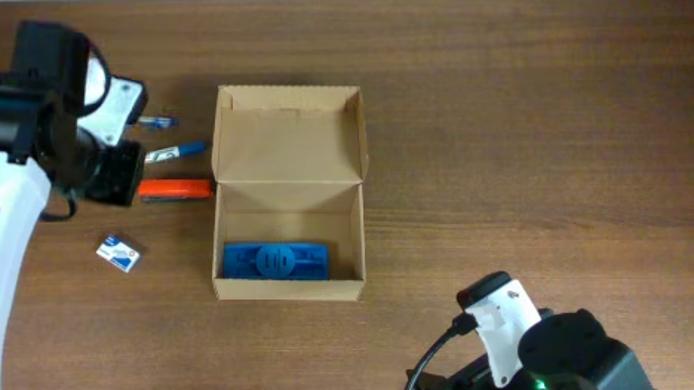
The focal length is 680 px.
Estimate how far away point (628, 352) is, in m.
0.416
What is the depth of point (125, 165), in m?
0.658
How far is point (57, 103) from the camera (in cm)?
50.5
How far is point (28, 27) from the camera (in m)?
0.557
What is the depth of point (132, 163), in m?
0.657
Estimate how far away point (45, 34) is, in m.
0.556
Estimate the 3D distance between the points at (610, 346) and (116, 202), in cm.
43.9
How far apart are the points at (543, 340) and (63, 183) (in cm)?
41.6
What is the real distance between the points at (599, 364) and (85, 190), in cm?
45.7
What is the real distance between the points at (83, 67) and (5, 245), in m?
0.199
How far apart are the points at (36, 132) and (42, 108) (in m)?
0.020
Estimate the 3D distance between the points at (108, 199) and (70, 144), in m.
0.127
